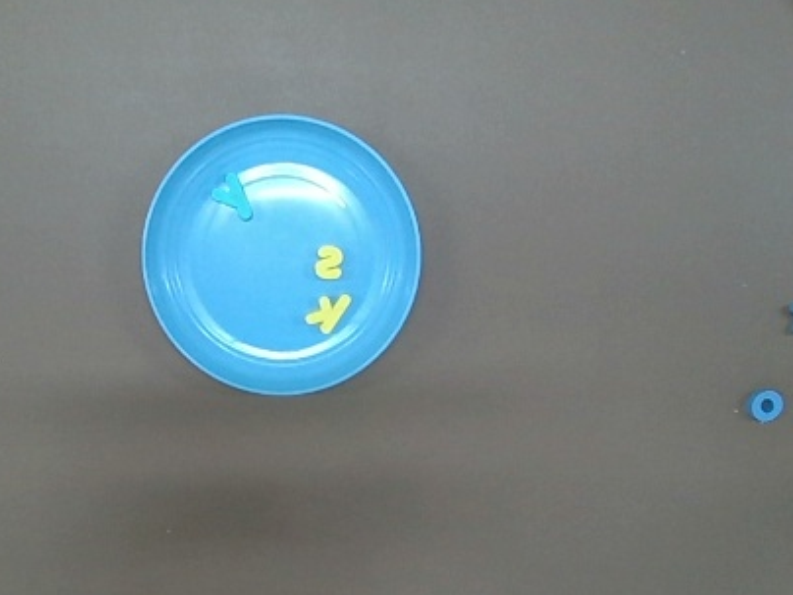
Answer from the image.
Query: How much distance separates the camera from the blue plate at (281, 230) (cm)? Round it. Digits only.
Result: 55
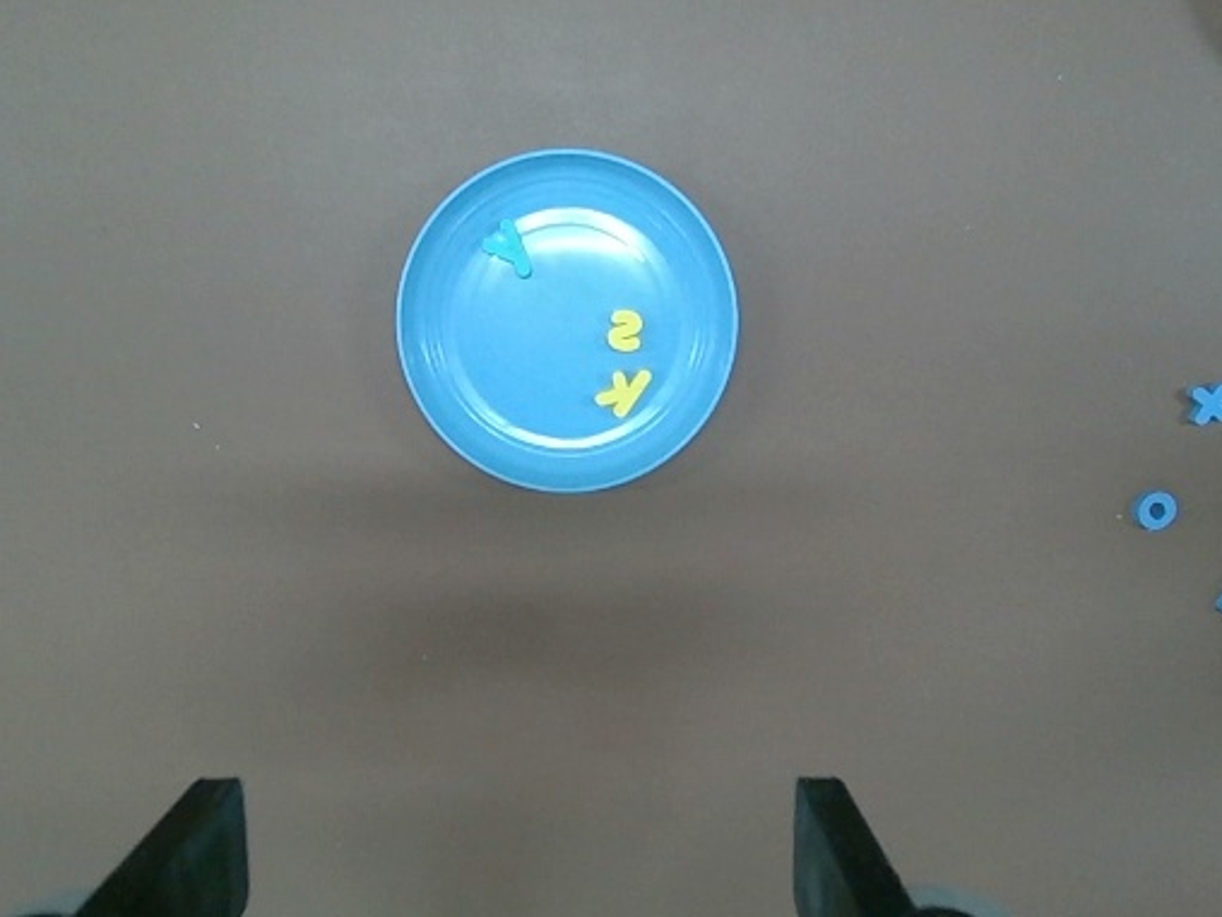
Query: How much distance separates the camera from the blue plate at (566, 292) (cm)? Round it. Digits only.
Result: 55
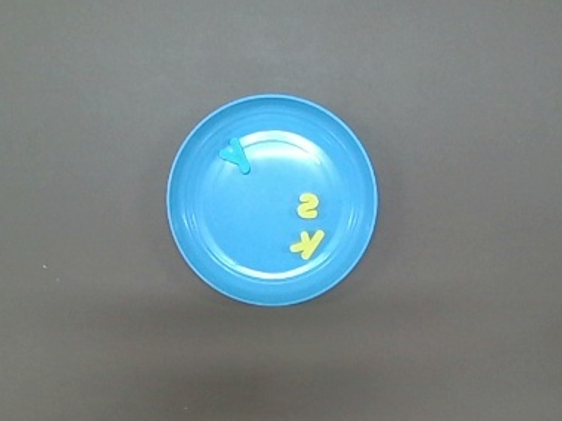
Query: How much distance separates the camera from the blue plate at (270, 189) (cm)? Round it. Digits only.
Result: 55
